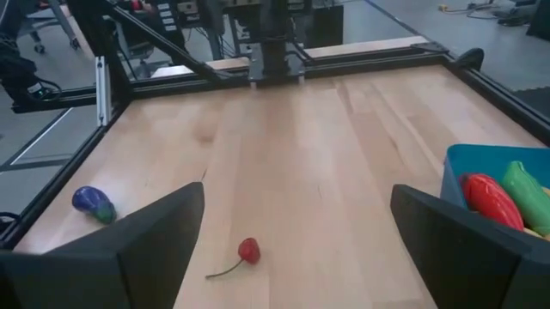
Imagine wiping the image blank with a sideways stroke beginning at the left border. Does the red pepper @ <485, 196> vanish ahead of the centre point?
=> no
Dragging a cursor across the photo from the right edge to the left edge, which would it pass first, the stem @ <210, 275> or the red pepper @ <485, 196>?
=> the red pepper
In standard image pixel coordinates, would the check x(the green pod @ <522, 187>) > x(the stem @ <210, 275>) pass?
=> yes
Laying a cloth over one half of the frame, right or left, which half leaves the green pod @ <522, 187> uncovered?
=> left
